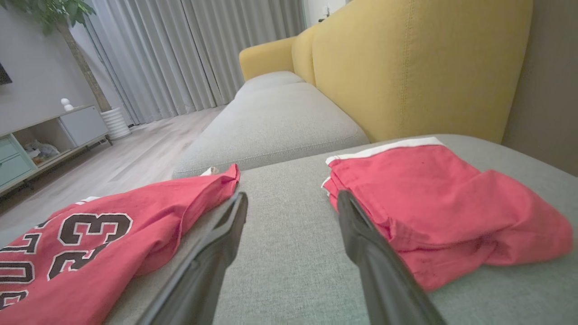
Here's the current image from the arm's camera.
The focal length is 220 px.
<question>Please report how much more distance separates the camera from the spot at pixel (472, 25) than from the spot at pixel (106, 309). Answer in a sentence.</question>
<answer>Behind the spot at pixel (106, 309), at a greater camera distance, sits the spot at pixel (472, 25), by 23.6 centimetres.</answer>
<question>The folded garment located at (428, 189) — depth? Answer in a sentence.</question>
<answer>In this image, the depth of the folded garment located at (428, 189) is roughly 20.3 centimetres.</answer>
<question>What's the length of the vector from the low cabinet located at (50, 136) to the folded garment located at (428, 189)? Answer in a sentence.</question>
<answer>Taking depth into account, the low cabinet located at (50, 136) and the folded garment located at (428, 189) are 310.3 centimetres apart.</answer>
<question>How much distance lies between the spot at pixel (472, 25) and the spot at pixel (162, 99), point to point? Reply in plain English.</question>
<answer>Straight-line distance, the spot at pixel (472, 25) to the spot at pixel (162, 99): 392.2 centimetres.</answer>
